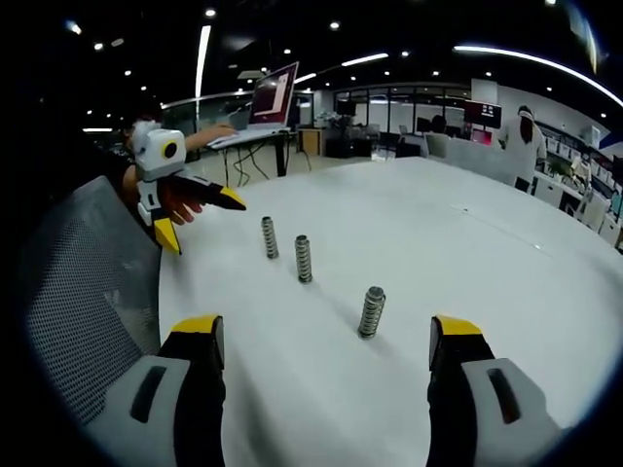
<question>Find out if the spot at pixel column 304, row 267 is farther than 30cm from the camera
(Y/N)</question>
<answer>N.</answer>
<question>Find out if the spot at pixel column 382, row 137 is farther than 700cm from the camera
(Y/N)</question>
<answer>N.</answer>
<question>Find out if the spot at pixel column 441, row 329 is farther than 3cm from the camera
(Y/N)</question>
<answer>Y.</answer>
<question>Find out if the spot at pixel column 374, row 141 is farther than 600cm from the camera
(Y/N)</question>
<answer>N.</answer>
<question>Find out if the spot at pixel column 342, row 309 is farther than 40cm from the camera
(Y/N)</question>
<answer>N.</answer>
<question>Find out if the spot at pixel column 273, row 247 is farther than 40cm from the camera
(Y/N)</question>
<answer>N.</answer>
